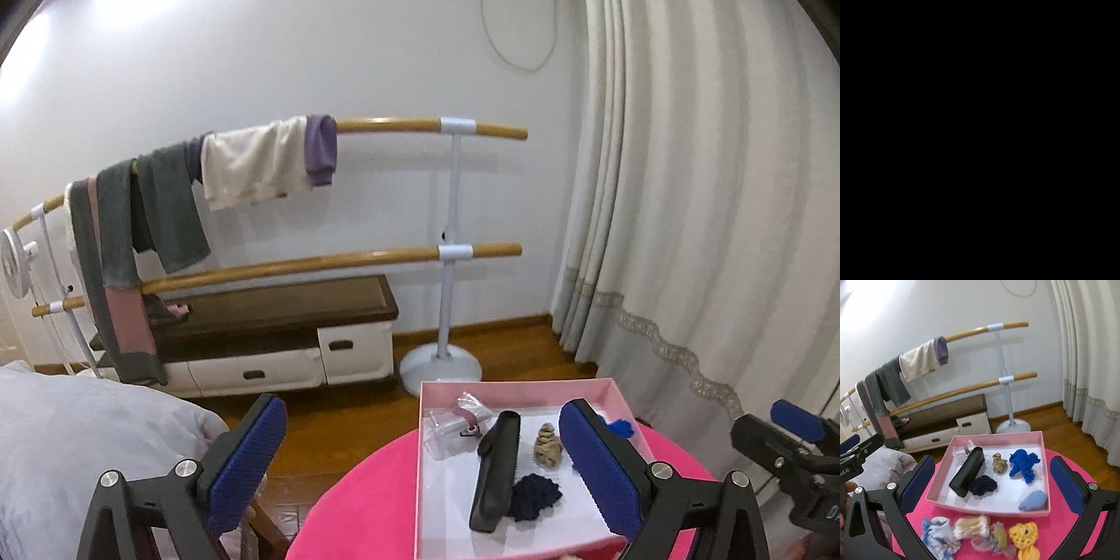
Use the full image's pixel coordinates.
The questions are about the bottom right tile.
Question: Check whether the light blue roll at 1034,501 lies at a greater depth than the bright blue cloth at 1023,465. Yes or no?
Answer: no

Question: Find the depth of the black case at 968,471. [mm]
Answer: approx. 321 mm

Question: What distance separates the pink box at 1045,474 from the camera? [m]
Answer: approx. 0.270 m

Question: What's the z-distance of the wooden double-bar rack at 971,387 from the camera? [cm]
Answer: approx. 113.4 cm

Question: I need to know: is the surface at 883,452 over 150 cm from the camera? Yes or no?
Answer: no

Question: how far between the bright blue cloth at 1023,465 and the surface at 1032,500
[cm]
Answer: approx. 9.4 cm

